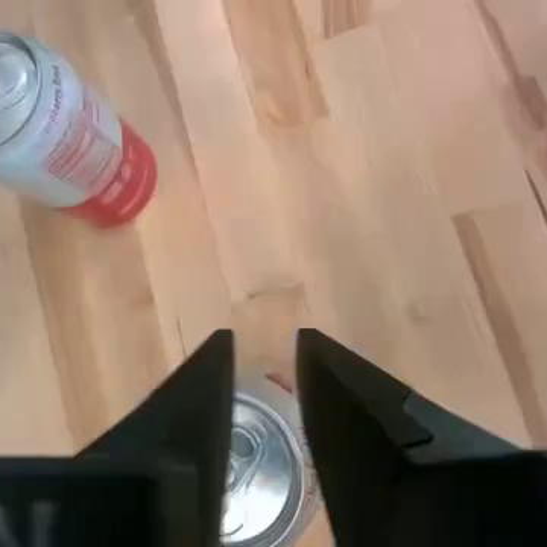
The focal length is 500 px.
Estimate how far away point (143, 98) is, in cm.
32.4
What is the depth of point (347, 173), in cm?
28.5
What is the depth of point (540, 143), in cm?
26.3
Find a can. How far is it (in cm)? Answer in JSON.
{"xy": [29, 128], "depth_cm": 19.7}
